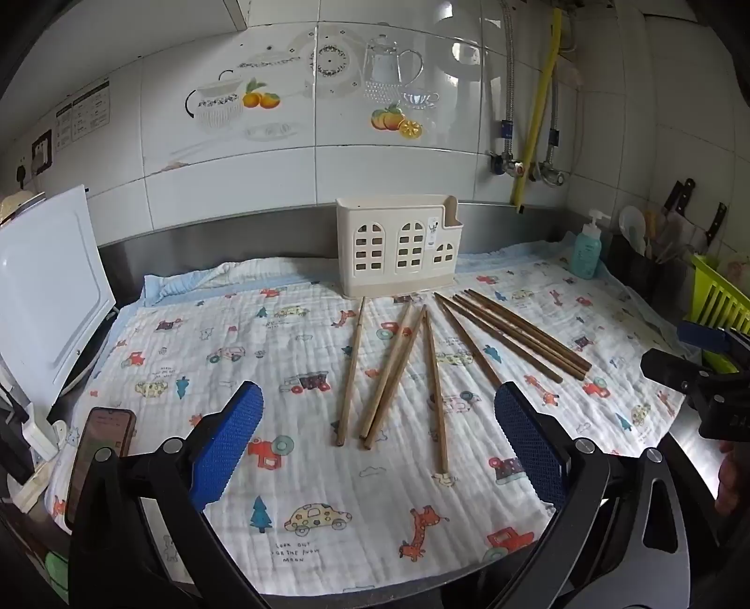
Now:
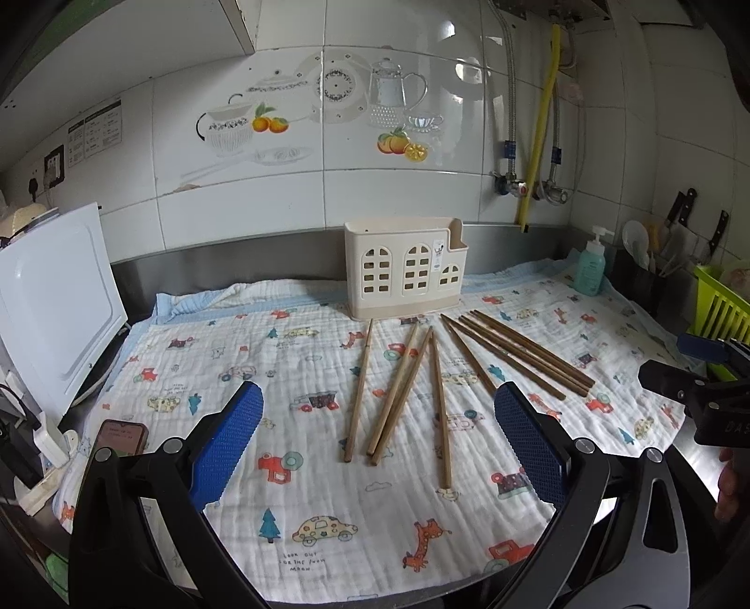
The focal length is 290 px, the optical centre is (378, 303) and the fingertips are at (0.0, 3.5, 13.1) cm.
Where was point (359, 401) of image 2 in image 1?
[351, 382]
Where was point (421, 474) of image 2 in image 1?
[416, 458]
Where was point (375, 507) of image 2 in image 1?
[370, 494]
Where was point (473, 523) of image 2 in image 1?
[471, 510]
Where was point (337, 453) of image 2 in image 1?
[329, 437]
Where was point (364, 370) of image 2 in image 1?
[356, 350]
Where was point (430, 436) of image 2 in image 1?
[425, 419]
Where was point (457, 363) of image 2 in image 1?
[452, 342]
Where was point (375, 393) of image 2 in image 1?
[367, 373]
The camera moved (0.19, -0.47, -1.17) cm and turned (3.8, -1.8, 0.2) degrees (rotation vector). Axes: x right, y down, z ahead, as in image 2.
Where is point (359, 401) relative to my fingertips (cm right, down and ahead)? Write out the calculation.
Match in image 1: (351, 382)
Lens distortion: small
Corrected for the turn = (351, 382) rotated by (-3.8, 1.8, -0.2) degrees = (360, 403)
Shift in y = 403 - 401 = 2 px, too small to triangulate
Depth by eye ≈ 30.1 cm
Right of the camera ≈ -2.0 cm
Down from the camera ≈ 10.7 cm
Offset = (right, down, depth) - fingertips = (-2.0, 10.7, 30.1) - (0.0, 3.5, 13.1) = (-2.0, 7.2, 17.0) cm
Between the fingers? no
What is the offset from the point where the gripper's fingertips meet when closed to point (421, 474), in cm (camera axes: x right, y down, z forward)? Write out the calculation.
Match in image 1: (416, 458)
Lens distortion: too large to triangulate
Depth by eye ≈ 22.4 cm
Right of the camera ≈ 3.8 cm
Down from the camera ≈ 15.3 cm
Offset = (right, down, depth) - fingertips = (3.8, 15.3, 22.4) - (0.0, 3.5, 13.1) = (3.8, 11.8, 9.3) cm
Between the fingers? no
